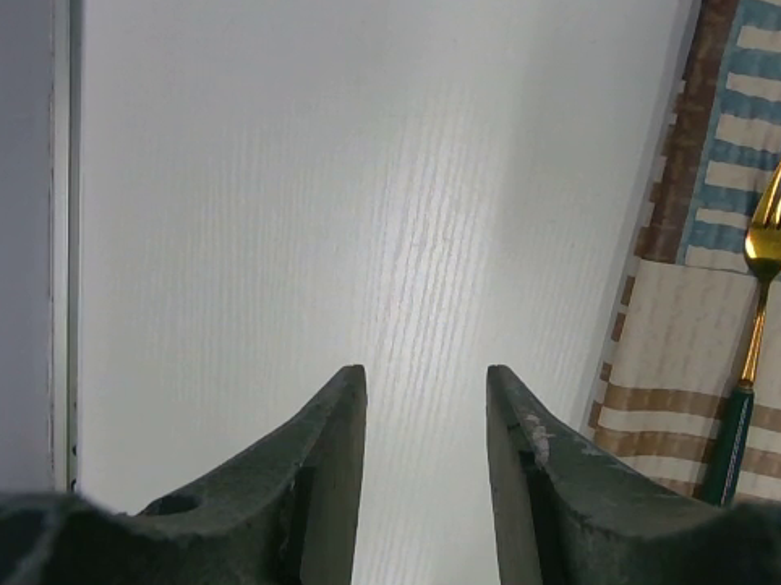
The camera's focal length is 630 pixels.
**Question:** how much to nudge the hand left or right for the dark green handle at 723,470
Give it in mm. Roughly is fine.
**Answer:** 147 mm to the right

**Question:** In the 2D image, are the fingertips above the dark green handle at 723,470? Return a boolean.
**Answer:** True

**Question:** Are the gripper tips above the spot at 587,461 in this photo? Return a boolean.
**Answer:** True

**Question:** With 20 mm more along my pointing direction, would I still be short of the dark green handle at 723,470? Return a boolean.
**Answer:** True

